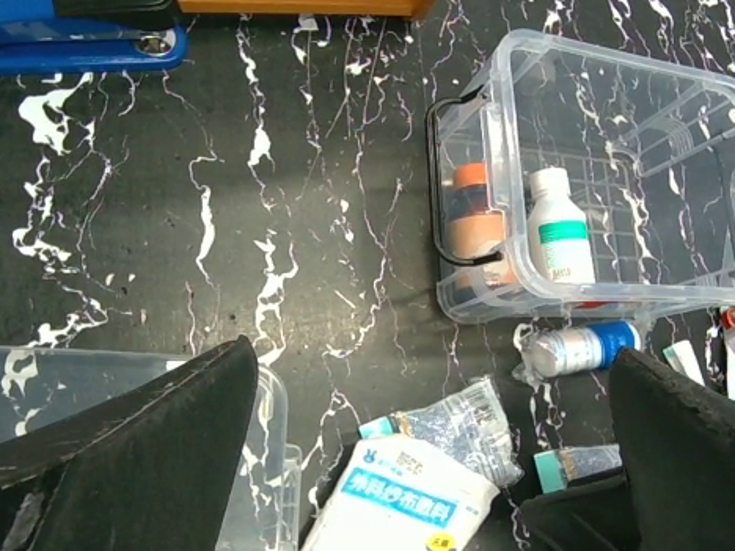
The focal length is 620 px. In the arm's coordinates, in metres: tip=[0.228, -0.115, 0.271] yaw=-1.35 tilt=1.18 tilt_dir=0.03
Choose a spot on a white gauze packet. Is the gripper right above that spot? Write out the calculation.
White gauze packet: at (404, 509)
Going straight down, the gripper lands at: (256, 407)
Error right in the picture ~ 0.089 m
Error up in the picture ~ -0.059 m
Picture right, in the arm's axes = (cos(yaw), sin(yaw)) = (cos(-1.35), sin(-1.35)) = (0.219, -0.976)
Picture up, in the arm's axes = (-sin(yaw), cos(yaw)) = (0.976, 0.219)
Move = error right * picture right + error up * picture up = 0.089 * (0.219, -0.976) + (-0.059) * (0.976, 0.219) = (-0.038, -0.100) m
Target = tip + move = (0.228, -0.115) + (-0.038, -0.100) = (0.190, -0.215) m
Distance to move = sqrt((-0.038)**2 + (-0.100)**2) = 0.107 m
Lined up (within 0.02 m)? 0.107 >= 0.02, so no
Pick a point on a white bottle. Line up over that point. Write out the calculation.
White bottle: at (558, 225)
Going straight down, the gripper lands at: (256, 407)
Error right in the picture ~ 0.193 m
Error up in the picture ~ 0.133 m
Picture right, in the arm's axes = (cos(yaw), sin(yaw)) = (cos(-1.35), sin(-1.35)) = (0.219, -0.976)
Picture up, in the arm's axes = (-sin(yaw), cos(yaw)) = (0.976, 0.219)
Move = error right * picture right + error up * picture up = 0.193 * (0.219, -0.976) + 0.133 * (0.976, 0.219) = (0.172, -0.159) m
Target = tip + move = (0.228, -0.115) + (0.172, -0.159) = (0.400, -0.274) m
Distance to move = sqrt(0.172**2 + (-0.159)**2) = 0.234 m
Lined up already (within 0.02 m)? 0.234 >= 0.02, so no
